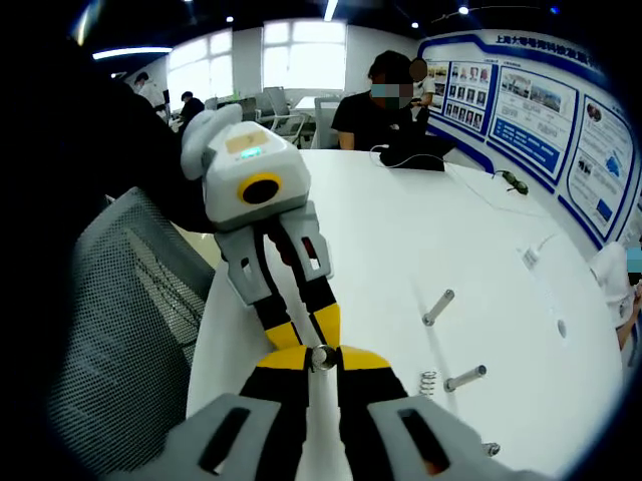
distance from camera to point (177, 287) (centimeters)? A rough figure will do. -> Roughly 22 cm from the viewpoint.
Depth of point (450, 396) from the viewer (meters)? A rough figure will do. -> Point (450, 396) sits about 0.15 m away.
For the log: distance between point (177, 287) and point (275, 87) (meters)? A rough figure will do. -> Roughly 2.47 m.
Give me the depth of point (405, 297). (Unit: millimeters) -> The camera is 249 mm from point (405, 297).
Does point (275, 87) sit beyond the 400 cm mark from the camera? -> No.
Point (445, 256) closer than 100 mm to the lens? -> No.
